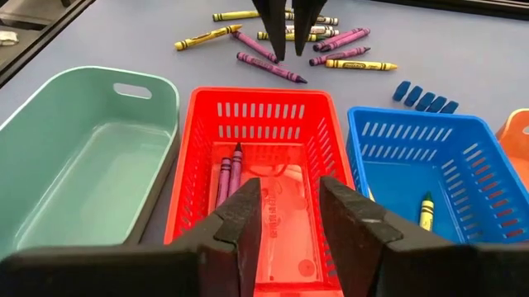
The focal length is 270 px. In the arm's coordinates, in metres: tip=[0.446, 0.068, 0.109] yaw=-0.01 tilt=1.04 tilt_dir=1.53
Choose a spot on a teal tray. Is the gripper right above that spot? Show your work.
Teal tray: pixel (50, 124)
Going straight down, the gripper lands at: (270, 267)
Gap right in the picture ≈ -0.172 m
Gap up in the picture ≈ 0.088 m
Picture right, in the arm's axes = (cos(yaw), sin(yaw)) = (cos(-0.01), sin(-0.01)) = (1.000, -0.010)
Picture up, in the arm's axes = (-sin(yaw), cos(yaw)) = (0.010, 1.000)
Move = gap right × picture right + gap up × picture up = -0.172 × (1.000, -0.010) + 0.088 × (0.010, 1.000) = (-0.171, 0.090) m
Goal = tip + move = (0.446, 0.068) + (-0.171, 0.090) = (0.275, 0.158) m
Distance to move = √((-0.171)² + 0.090²) = 0.193 m
Lined up (within 0.02 m)? 0.193 ≥ 0.02, so no
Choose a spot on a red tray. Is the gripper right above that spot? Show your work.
Red tray: pixel (264, 165)
Going straight down, the gripper lands at: (270, 267)
Gap right in the picture ≈ -0.005 m
Gap up in the picture ≈ 0.085 m
Picture right, in the arm's axes = (cos(yaw), sin(yaw)) = (cos(-0.01), sin(-0.01)) = (1.000, -0.010)
Picture up, in the arm's axes = (-sin(yaw), cos(yaw)) = (0.010, 1.000)
Move = gap right × picture right + gap up × picture up = -0.005 × (1.000, -0.010) + 0.085 × (0.010, 1.000) = (-0.004, 0.085) m
Goal = tip + move = (0.446, 0.068) + (-0.004, 0.085) = (0.442, 0.153) m
Distance to move = √((-0.004)² + 0.085²) = 0.085 m
Lined up (within 0.02 m)? 0.085 ≥ 0.02, so no
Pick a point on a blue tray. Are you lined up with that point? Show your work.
Blue tray: pixel (463, 157)
Going straight down, the gripper lands at: (270, 267)
Gap right in the picture ≈ 0.161 m
Gap up in the picture ≈ 0.082 m
Picture right, in the arm's axes = (cos(yaw), sin(yaw)) = (cos(-0.01), sin(-0.01)) = (1.000, -0.010)
Picture up, in the arm's axes = (-sin(yaw), cos(yaw)) = (0.010, 1.000)
Move = gap right × picture right + gap up × picture up = 0.161 × (1.000, -0.010) + 0.082 × (0.010, 1.000) = (0.162, 0.080) m
Goal = tip + move = (0.446, 0.068) + (0.162, 0.080) = (0.608, 0.148) m
Distance to move = √(0.162² + 0.080²) = 0.181 m
Lined up (within 0.02 m)? 0.181 ≥ 0.02, so no
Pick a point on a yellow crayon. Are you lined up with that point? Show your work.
Yellow crayon: pixel (426, 209)
Going straight down, the gripper lands at: (270, 267)
Gap right in the picture ≈ 0.128 m
Gap up in the picture ≈ 0.044 m
Picture right, in the arm's axes = (cos(yaw), sin(yaw)) = (cos(-0.01), sin(-0.01)) = (1.000, -0.010)
Picture up, in the arm's axes = (-sin(yaw), cos(yaw)) = (0.010, 1.000)
Move = gap right × picture right + gap up × picture up = 0.128 × (1.000, -0.010) + 0.044 × (0.010, 1.000) = (0.128, 0.043) m
Goal = tip + move = (0.446, 0.068) + (0.128, 0.043) = (0.574, 0.111) m
Distance to move = √(0.128² + 0.043²) = 0.135 m
Lined up (within 0.02 m)? 0.135 ≥ 0.02, so no
